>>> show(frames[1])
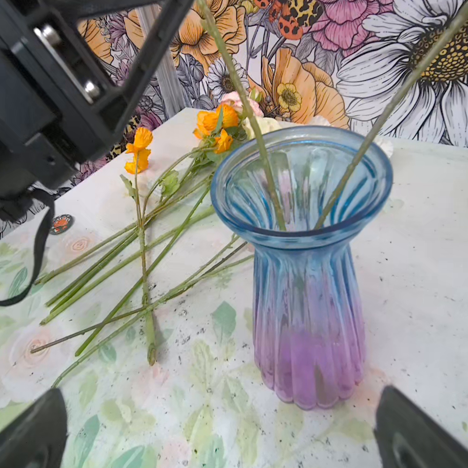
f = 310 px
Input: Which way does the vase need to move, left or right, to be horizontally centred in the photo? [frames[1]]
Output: left
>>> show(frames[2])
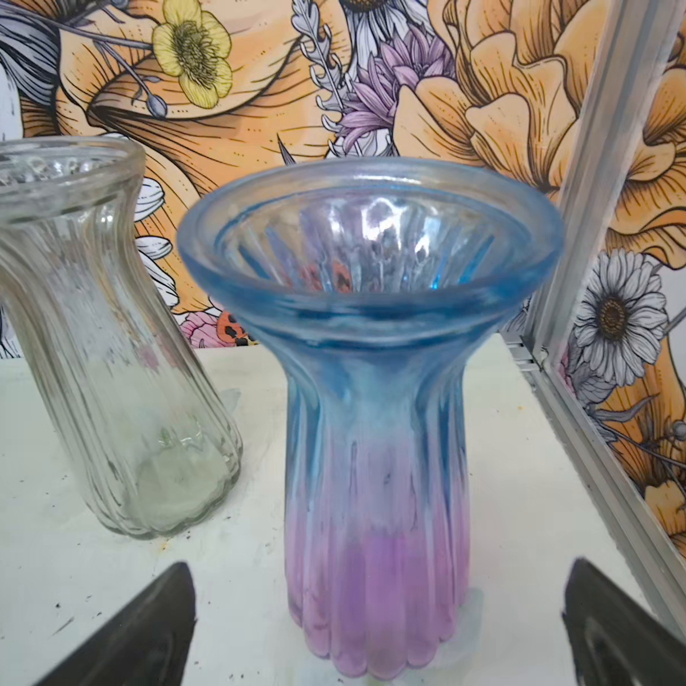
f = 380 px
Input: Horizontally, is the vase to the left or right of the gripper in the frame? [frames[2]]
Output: left
